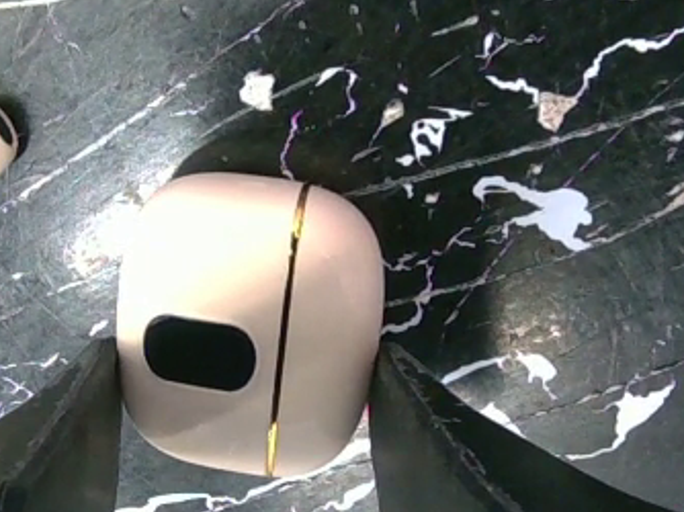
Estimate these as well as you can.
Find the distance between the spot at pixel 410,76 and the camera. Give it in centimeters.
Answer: I'd estimate 13.6 centimeters.
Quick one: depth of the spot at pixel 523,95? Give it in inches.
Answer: The depth is 5.4 inches.
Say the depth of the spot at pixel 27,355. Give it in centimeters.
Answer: Somewhere near 15.9 centimeters.
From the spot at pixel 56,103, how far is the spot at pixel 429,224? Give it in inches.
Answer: approx 2.8 inches
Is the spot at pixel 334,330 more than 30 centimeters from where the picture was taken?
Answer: no
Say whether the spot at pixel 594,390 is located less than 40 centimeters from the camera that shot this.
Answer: yes
